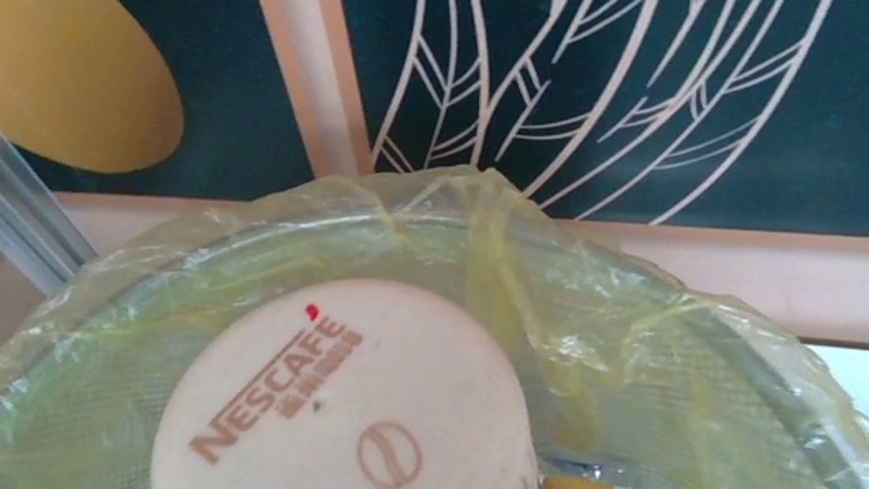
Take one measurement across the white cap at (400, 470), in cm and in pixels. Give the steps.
Actual size ~ 3.6 cm
Edge pixels: (151, 474), (535, 468)
Size in the image = sqrt((535 - 151)**2 + (474 - 468)**2) = 384 px
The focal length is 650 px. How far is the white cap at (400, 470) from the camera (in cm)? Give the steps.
Distance = focal length * actual size / size in the image = 650 * 3.6 / 384 = 6.1 cm
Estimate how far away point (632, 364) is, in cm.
19.7
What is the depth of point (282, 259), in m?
0.23
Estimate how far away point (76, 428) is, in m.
0.21
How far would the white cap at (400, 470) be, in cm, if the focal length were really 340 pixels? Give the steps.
Distance = focal length * actual size / size in the image = 340 * 3.6 / 384 = 3.2 cm
